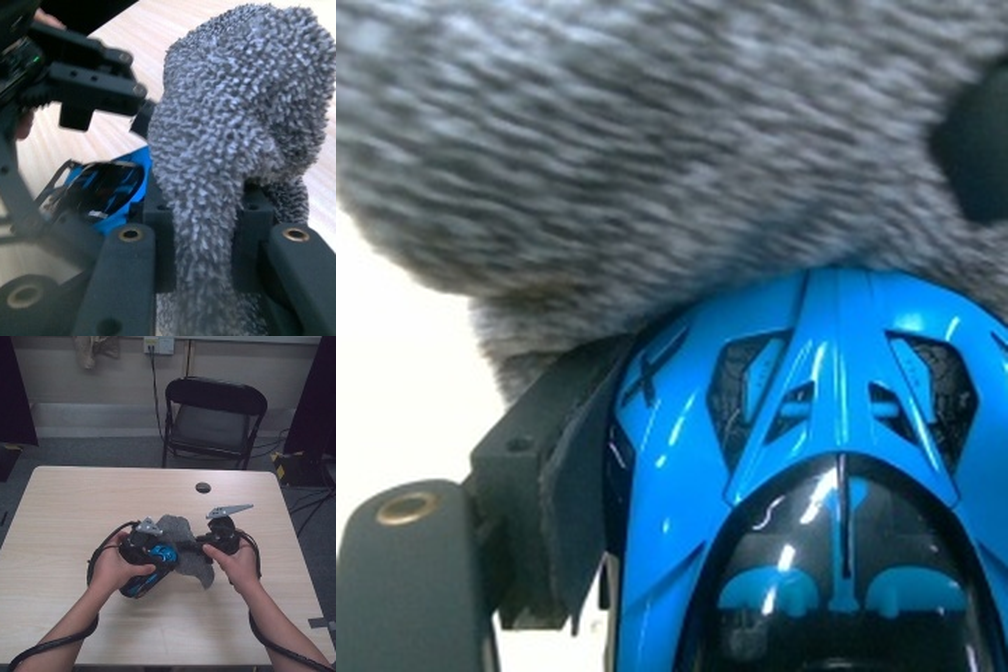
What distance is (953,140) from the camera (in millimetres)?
68

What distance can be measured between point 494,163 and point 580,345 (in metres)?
0.031

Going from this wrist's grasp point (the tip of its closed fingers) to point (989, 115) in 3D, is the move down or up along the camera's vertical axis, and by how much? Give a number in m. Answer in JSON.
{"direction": "up", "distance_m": 0.032}

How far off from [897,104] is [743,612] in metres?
0.060

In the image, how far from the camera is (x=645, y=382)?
8.0 cm

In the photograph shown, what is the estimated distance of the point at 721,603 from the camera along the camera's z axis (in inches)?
2.68

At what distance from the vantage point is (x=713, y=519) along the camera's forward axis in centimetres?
7.1

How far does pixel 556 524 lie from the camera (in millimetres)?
69

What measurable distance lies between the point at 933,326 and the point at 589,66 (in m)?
0.051

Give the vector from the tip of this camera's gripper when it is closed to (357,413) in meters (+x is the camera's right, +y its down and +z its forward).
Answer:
(-0.115, 0.015, 0.076)

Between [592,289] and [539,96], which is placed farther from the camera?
[592,289]

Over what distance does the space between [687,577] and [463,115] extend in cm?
5.7

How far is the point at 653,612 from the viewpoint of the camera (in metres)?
0.070

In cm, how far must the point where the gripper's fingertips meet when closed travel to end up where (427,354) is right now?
13.1

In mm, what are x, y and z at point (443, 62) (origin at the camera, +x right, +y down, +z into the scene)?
(-23, -29, 67)

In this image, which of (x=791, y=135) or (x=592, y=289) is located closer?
(x=791, y=135)

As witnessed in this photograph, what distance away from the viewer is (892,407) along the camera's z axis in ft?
0.232

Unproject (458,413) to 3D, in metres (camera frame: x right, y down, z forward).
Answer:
(-0.060, 0.022, 0.184)

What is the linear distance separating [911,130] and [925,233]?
0.018 m

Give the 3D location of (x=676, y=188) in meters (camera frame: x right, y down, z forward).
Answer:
(0.001, -0.018, 0.076)

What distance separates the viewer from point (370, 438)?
0.594ft

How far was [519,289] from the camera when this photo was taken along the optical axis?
8.7 centimetres

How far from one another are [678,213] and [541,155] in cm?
1.8

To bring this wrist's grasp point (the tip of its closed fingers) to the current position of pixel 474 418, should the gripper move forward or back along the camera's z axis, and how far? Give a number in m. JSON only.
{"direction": "forward", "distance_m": 0.074}
